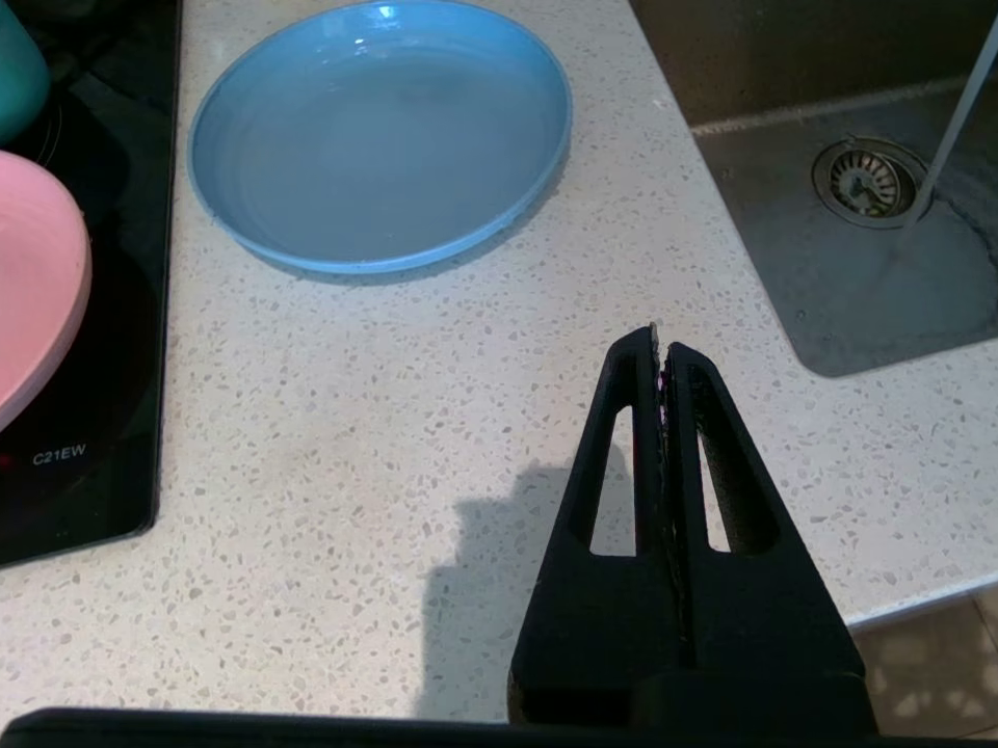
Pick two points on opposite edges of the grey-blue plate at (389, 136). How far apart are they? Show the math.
Physical size: about 19.8 cm
Edges: (190, 136), (568, 136)
Size in the image = 568 - 190 = 378 px
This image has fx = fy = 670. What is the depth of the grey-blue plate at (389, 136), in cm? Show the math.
Depth = focal length * physical size / size in the image = 670 * 19.8 / 378 = 35.1 cm
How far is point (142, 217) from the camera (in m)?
0.353
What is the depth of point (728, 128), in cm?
67.7
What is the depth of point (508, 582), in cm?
27.4
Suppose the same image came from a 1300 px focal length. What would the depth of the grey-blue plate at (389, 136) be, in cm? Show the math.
Depth = focal length * physical size / size in the image = 1300 * 19.8 / 378 = 68.1 cm
